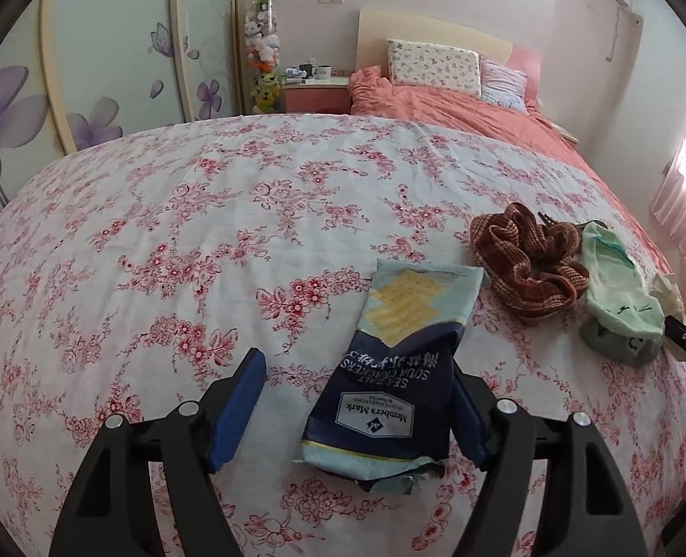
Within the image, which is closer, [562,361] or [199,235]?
[562,361]

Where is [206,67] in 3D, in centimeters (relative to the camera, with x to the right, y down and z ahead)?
(-82.5, -126.5, 118.9)

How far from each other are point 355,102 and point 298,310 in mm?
1422

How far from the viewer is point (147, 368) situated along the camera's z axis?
4.48 inches

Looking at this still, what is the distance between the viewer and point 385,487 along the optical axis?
3.11 inches

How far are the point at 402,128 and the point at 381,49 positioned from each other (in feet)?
6.03

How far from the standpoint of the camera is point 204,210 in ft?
0.63

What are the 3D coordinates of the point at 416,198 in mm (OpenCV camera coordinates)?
(58, -63, 212)

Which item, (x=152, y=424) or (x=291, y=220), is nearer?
(x=152, y=424)

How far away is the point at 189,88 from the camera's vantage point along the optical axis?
1087mm

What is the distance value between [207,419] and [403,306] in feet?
0.30

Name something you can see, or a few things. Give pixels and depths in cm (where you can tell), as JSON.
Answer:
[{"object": "light green sock", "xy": [619, 297]}, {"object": "brown scrunchie", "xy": [528, 264], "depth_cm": 14.1}, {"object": "floral cloth", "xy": [190, 219], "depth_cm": 18.5}]

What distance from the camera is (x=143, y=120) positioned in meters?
0.84

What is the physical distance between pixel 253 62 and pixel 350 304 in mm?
2132

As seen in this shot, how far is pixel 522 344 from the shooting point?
0.13 meters

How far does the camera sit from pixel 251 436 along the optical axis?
10.1 cm

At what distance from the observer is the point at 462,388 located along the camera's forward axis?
87 mm

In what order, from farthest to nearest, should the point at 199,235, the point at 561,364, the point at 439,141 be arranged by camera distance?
the point at 439,141 > the point at 199,235 > the point at 561,364
